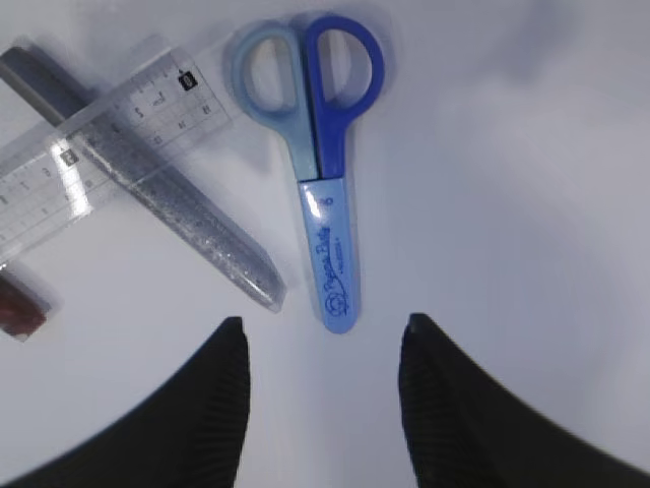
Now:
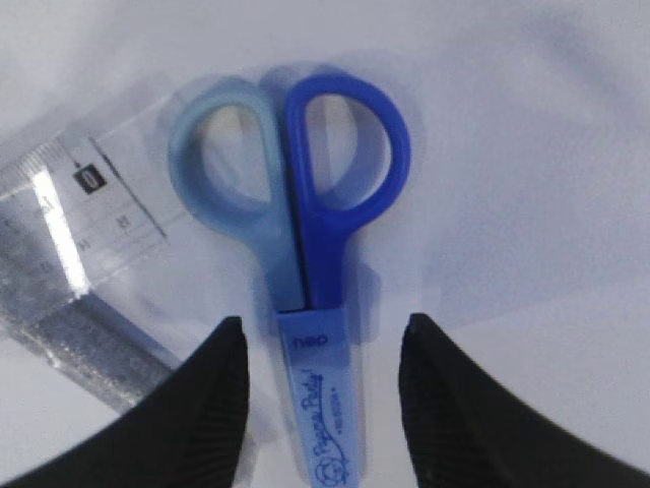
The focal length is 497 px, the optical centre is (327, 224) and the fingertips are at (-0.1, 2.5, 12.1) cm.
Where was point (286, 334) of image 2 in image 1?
[305, 198]
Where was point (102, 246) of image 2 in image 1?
[193, 126]
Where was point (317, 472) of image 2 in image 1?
[326, 304]
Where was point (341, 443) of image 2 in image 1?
[343, 281]
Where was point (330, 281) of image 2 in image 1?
[334, 158]
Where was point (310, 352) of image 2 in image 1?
[321, 210]
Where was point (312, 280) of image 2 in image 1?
[322, 157]
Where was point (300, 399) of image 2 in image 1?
[314, 245]
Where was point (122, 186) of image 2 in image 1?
[207, 86]
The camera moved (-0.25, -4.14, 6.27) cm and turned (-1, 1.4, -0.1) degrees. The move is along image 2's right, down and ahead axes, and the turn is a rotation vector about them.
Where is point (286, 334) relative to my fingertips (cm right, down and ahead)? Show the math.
Same point in image 1: (305, 198)
Lens distortion: small
Corrected for the turn = (305, 198) rotated by (1, -1.4, 0.1) degrees = (293, 189)
Shift in y = 189 - 334 = -145 px
Pixels from centre = 189 - 224 = -35 px
Depth = (focal length * move down - pixels from centre * move ahead) / shift = (497 * (-4.14) - (-35) * 6.27) / (-145) = (-2057.58 - (-219.45)) / (-145) = -1838.13 / (-145) = 12.7 cm
Right of the camera = (x - centre x) * depth / focal length = (286 - 327) * 12.7 / 497 = -1.0 cm
Down from the camera = (y - centre y) * depth / focal length = (334 - 224) * 12.7 / 497 = 2.8 cm
From the fingertips = (right, down, depth) - fingertips = (-1.0, 2.8, 12.7) - (-0.1, 2.5, 12.1) = (-0.9, 0.3, 0.6) cm
Between the fingers? yes
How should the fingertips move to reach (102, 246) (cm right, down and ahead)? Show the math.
Same point in image 1: (193, 126)
Lens distortion: small
Corrected for the turn = (193, 126) rotated by (1, -1.4, 0.1) degrees = (180, 116)
Shift in y = 116 - 246 = -130 px
Pixels from centre = 116 - 224 = -108 px
Depth = (focal length * move down - pixels from centre * move ahead) / shift = (497 * (-4.14) - (-108) * 6.27) / (-130) = (-2057.58 - (-677.16)) / (-130) = -1380.42 / (-130) = 10.6 cm
Right of the camera = (x - centre x) * depth / focal length = (102 - 327) * 10.6 / 497 = -4.8 cm
Down from the camera = (y - centre y) * depth / focal length = (246 - 224) * 10.6 / 497 = 0.5 cm
From the fingertips = (right, down, depth) - fingertips = (-4.8, 0.5, 10.6) - (-0.1, 2.5, 12.1) = (-4.7, -2.0, -1.5) cm
Between the fingers? no
